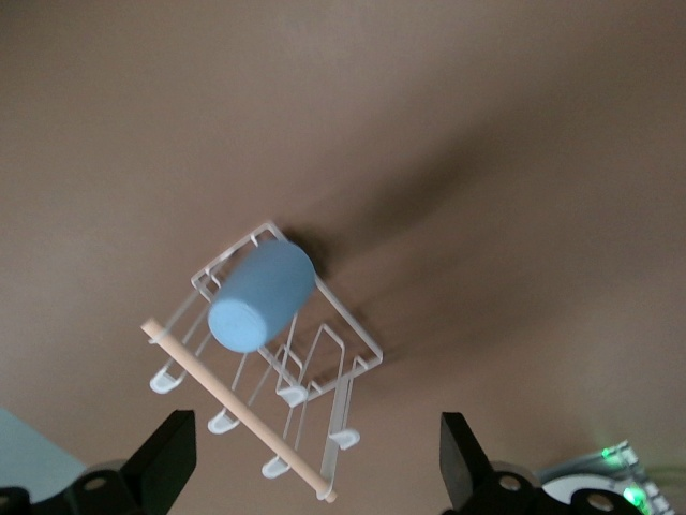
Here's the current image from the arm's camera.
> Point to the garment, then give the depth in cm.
The camera can't see the garment from here.
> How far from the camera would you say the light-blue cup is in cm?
About 35.1 cm.
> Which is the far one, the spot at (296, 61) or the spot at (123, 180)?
The spot at (123, 180), by depth.
